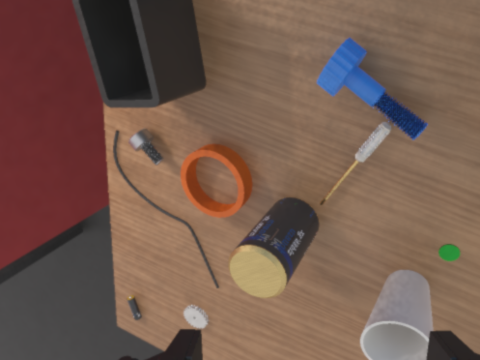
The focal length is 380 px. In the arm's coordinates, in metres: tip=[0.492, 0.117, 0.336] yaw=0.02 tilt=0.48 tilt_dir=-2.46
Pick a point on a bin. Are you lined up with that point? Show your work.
Bin: at (158, 44)
Where the gripper would land: (396, 147)
Error right in the picture ≈ -0.227 m
Error up in the picture ≈ 0.094 m
Picture right, in the arm's axes = (cos(yaw), sin(yaw)) = (cos(0.02), sin(0.02)) = (1.000, 0.020)
Picture up, in the arm's axes = (-sin(yaw), cos(yaw)) = (-0.020, 1.000)
Move = error right * picture right + error up * picture up = -0.227 * (1.000, 0.020) + 0.094 * (-0.020, 1.000) = (-0.229, 0.089) m
New position = tip + move = (0.492, 0.117) + (-0.229, 0.089) = (0.263, 0.206) m
Length of the move = sqrt((-0.229)^2 + 0.089^2) = 0.246 m
Lined up (within 0.02 m)? 0.246 >= 0.02, so no
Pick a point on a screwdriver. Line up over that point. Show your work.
Screwdriver: at (364, 152)
Where the gripper would land: (396, 147)
Error right in the picture ≈ -0.030 m
Error up in the picture ≈ -0.005 m
Picture right, in the arm's axes = (cos(yaw), sin(yaw)) = (cos(0.02), sin(0.02)) = (1.000, 0.020)
Picture up, in the arm's axes = (-sin(yaw), cos(yaw)) = (-0.020, 1.000)
Move = error right * picture right + error up * picture up = -0.030 * (1.000, 0.020) + (-0.005) * (-0.020, 1.000) = (-0.030, -0.006) m
New position = tip + move = (0.492, 0.117) + (-0.030, -0.006) = (0.462, 0.111) m
Length of the move = sqrt((-0.030)^2 + (-0.006)^2) = 0.031 m
Lined up already (within 0.02 m)? 0.031 >= 0.02, so no
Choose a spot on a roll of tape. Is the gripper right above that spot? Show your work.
Roll of tape: at (201, 195)
Where the gripper would land: (396, 147)
Error right in the picture ≈ -0.240 m
Error up in the picture ≈ -0.097 m
Picture right, in the arm's axes = (cos(yaw), sin(yaw)) = (cos(0.02), sin(0.02)) = (1.000, 0.020)
Picture up, in the arm's axes = (-sin(yaw), cos(yaw)) = (-0.020, 1.000)
Move = error right * picture right + error up * picture up = -0.240 * (1.000, 0.020) + (-0.097) * (-0.020, 1.000) = (-0.238, -0.102) m
New position = tip + move = (0.492, 0.117) + (-0.238, -0.102) = (0.254, 0.015) m
Length of the move = sqrt((-0.238)^2 + (-0.102)^2) = 0.259 m
Lined up (within 0.02 m)? 0.259 >= 0.02, so no
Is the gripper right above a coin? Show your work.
Coin: at (449, 253)
Where the gripper would land: (396, 147)
Error right in the picture ≈ 0.077 m
Error up in the picture ≈ -0.110 m
Picture right, in the arm's axes = (cos(yaw), sin(yaw)) = (cos(0.02), sin(0.02)) = (1.000, 0.020)
Picture up, in the arm's axes = (-sin(yaw), cos(yaw)) = (-0.020, 1.000)
Move = error right * picture right + error up * picture up = 0.077 * (1.000, 0.020) + (-0.110) * (-0.020, 1.000) = (0.079, -0.108) m
New position = tip + move = (0.492, 0.117) + (0.079, -0.108) = (0.571, 0.009) m
Length of the move = sqrt(0.079^2 + (-0.108)^2) = 0.134 m
Lined up (within 0.02 m)? 0.134 >= 0.02, so no
